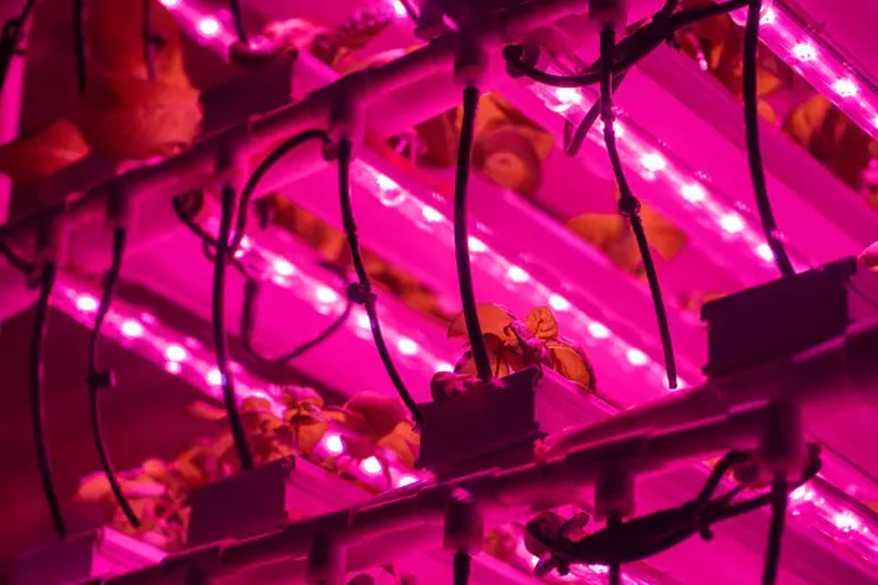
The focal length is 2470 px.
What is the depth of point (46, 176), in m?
2.380
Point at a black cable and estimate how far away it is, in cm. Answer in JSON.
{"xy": [632, 202], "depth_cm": 194.1}
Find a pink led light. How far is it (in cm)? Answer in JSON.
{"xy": [666, 174], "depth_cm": 230.3}
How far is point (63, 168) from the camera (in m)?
2.363
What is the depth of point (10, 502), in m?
3.000
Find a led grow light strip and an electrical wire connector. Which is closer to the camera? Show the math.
Led grow light strip: at (199, 367), depth ~ 261.5 cm
Electrical wire connector: at (785, 442), depth ~ 167.9 cm
Compare the depths: 167.9 < 261.5
Closer to the camera: electrical wire connector
